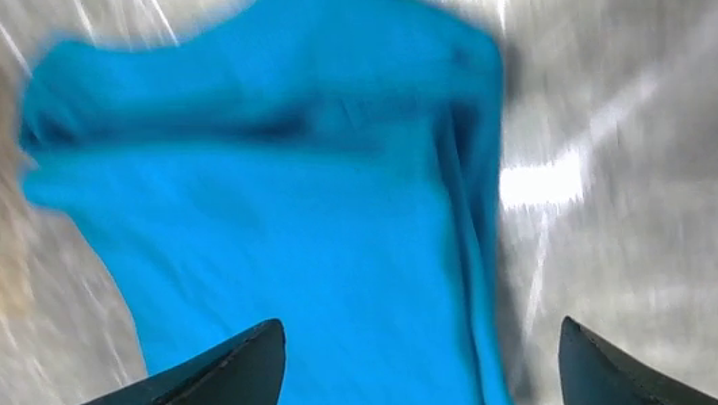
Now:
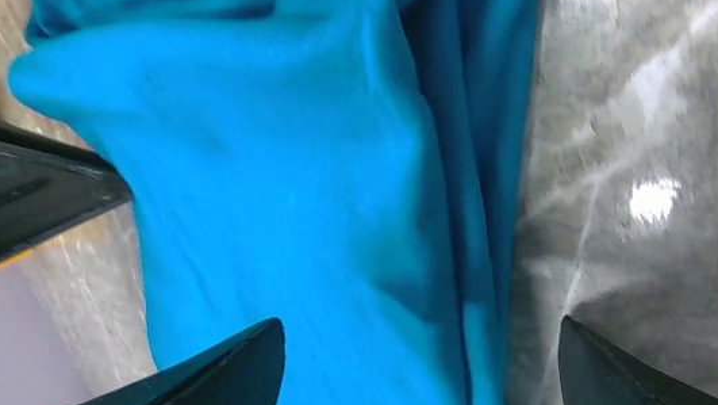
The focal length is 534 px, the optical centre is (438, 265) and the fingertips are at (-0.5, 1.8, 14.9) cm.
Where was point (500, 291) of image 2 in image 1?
[492, 299]
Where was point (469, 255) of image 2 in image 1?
[474, 278]
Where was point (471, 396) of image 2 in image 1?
[480, 374]
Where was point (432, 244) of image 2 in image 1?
[453, 275]
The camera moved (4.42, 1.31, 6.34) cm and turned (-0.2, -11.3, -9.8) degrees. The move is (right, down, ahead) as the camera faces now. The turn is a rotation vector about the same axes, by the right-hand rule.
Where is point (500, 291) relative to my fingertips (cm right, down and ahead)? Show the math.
Match in image 1: (492, 299)
Lens distortion: small
Corrected for the turn = (492, 299) rotated by (0.2, 11.3, 9.8) degrees = (595, 317)
Shift in x = 595 - 500 = 95 px
Pixels from centre = 595 - 438 = 157 px
Depth = (focal length * move right - pixels from centre * move ahead) / shift = (534 * 4.42 - 157 * 6.34) / 95 = (2360.28 - 995.38) / 95 = 1364.9 / 95 = 14.4 cm
Right of the camera = (x - centre x) * depth / focal length = (500 - 438) * 14.4 / 534 = 1.7 cm
Down from the camera = (y - centre y) * depth / focal length = (291 - 265) * 14.4 / 534 = 0.7 cm
Offset = (right, down, depth) - fingertips = (1.7, 0.7, 14.4) - (-0.5, 1.8, 14.9) = (2.2, -1.1, -0.5) cm
If I closed now, would that point be between the fingertips? maybe
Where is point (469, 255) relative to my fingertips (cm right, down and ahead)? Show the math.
Match in image 1: (474, 278)
Lens distortion: small
Corrected for the turn = (474, 278) rotated by (0.2, 11.3, 9.8) degrees = (579, 292)
Shift in x = 579 - 469 = 110 px
Pixels from centre = 579 - 438 = 141 px
Depth = (focal length * move right - pixels from centre * move ahead) / shift = (534 * 4.42 - 141 * 6.34) / 110 = (2360.28 - 893.94) / 110 = 1466.34 / 110 = 13.3 cm
Right of the camera = (x - centre x) * depth / focal length = (469 - 438) * 13.3 / 534 = 0.8 cm
Down from the camera = (y - centre y) * depth / focal length = (255 - 265) * 13.3 / 534 = -0.2 cm
Offset = (right, down, depth) - fingertips = (0.8, -0.2, 13.3) - (-0.5, 1.8, 14.9) = (1.3, -2.0, -1.6) cm
If I closed now, would that point be between the fingertips? no
